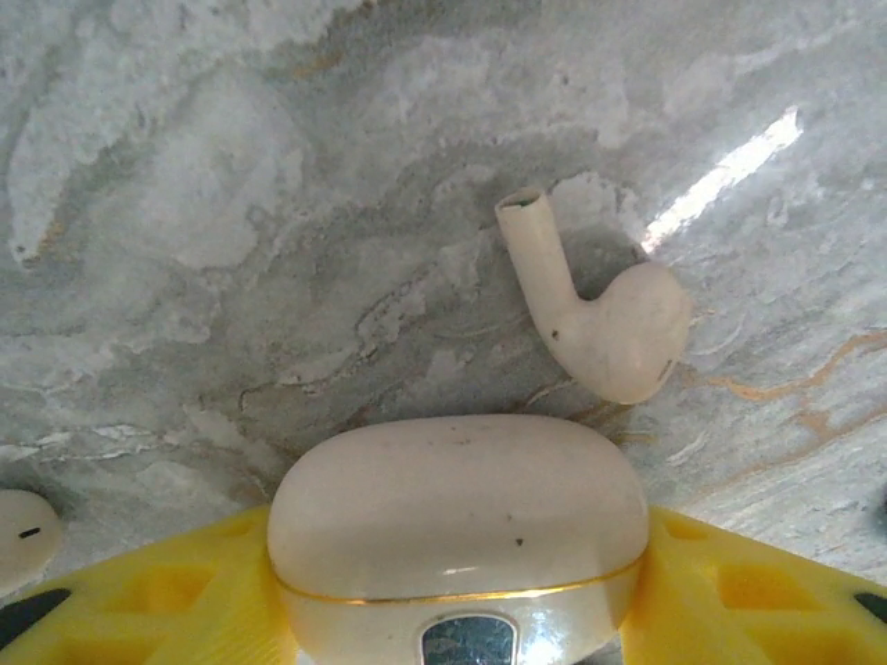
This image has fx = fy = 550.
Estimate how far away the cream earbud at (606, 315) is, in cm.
6.7
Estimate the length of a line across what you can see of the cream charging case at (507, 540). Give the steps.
Physical span ≈ 5.0 cm
Opposite edges: (269, 540), (646, 540)
Apparent span = 646 − 269 = 377 px
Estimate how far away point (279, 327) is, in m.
0.07
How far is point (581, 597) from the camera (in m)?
0.07
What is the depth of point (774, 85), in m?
0.06
